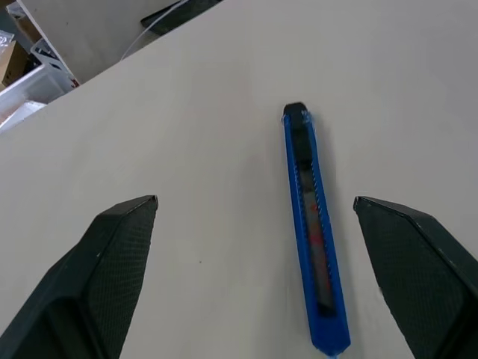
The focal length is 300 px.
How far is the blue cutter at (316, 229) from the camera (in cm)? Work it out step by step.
Actual span: about 1.7 cm
Endpoints: (295, 233), (331, 227)
Span in pixels = sqrt((331 - 295)^2 + (233 - 227)^2) = 36 px
Depth = focal length * actual span / span in pixels = 300 * 1.7 / 36 = 14.2 cm
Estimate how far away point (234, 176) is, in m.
0.17
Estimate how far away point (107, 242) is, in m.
0.07
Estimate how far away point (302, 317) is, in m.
0.12
